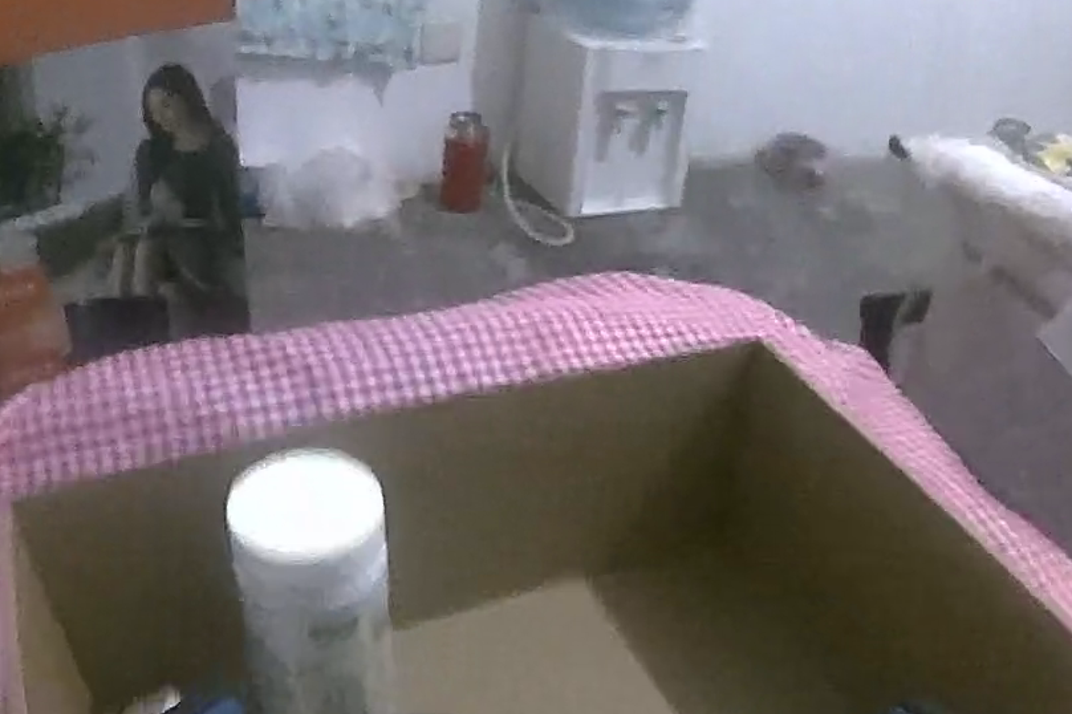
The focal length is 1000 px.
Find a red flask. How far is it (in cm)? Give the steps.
Position in the image: (467, 163)
Edges: (462, 213), (469, 112)
Span in the image = √((469 − 462)² + (213 − 112)²) = 101 px
Physical span ≈ 17.7 cm
Distance from the camera = focal length × physical span / span in the image = 1000 × 17.7 / 101 = 175.2 cm
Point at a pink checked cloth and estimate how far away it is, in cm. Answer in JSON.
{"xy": [352, 376], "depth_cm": 49.5}
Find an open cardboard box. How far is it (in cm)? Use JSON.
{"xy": [843, 515], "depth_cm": 36.9}
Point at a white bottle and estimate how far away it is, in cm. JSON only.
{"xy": [312, 595], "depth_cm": 28.5}
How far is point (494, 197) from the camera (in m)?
1.727
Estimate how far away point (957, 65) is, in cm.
208.3
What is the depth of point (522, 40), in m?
1.670
